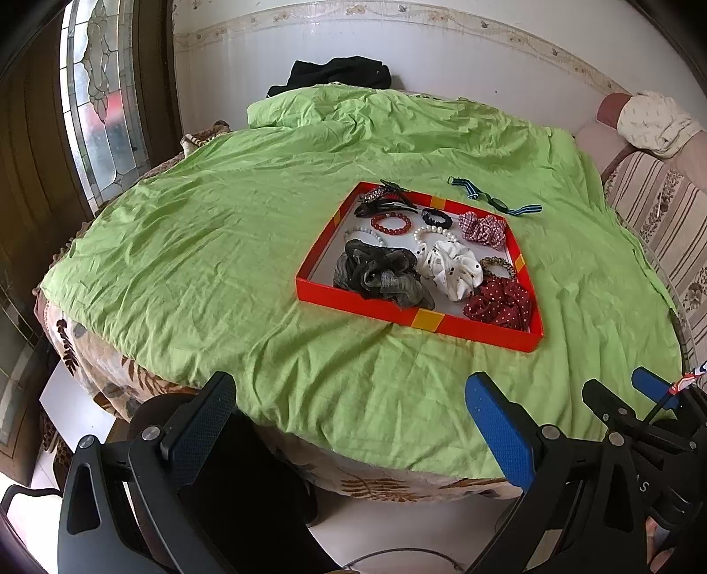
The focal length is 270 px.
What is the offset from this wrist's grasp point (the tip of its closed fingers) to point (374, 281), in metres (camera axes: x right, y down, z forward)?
(0.019, -0.048, 0.098)

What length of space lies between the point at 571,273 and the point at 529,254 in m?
0.090

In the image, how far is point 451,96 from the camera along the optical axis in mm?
771

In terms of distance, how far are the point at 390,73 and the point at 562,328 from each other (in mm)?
1006

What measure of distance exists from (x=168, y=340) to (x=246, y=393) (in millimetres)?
108

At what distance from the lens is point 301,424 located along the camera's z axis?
20.8 centimetres

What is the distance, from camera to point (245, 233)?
0.359m

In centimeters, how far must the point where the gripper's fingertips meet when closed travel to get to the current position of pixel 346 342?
11.9

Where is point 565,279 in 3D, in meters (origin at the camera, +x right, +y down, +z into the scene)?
(0.353, -0.028, 0.346)

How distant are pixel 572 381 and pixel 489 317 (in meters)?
0.134

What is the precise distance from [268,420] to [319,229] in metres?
0.265

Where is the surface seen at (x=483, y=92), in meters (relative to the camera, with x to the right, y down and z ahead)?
(0.497, -0.769, 0.719)

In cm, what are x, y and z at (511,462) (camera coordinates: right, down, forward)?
(5.1, 5.3, 6.3)

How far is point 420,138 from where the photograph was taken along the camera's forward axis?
2.077 ft

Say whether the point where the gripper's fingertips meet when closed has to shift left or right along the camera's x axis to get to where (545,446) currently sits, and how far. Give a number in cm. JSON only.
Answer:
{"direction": "right", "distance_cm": 5.8}

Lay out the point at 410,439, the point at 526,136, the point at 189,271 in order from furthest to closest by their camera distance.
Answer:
1. the point at 526,136
2. the point at 189,271
3. the point at 410,439

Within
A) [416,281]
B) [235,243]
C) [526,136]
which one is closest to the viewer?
[416,281]

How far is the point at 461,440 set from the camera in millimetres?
199

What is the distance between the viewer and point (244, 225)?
1.223 ft

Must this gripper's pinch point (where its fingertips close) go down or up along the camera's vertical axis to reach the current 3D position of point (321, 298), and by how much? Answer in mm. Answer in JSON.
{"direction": "up", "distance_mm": 33}

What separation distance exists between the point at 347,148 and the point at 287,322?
0.580 metres

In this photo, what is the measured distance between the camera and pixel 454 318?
0.801 feet

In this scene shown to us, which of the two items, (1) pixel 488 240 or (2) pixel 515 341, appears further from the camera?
(1) pixel 488 240

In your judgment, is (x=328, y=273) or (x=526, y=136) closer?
(x=328, y=273)

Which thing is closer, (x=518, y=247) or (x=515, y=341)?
(x=515, y=341)

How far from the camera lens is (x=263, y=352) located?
0.230 metres

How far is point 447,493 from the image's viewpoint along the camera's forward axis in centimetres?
29.1
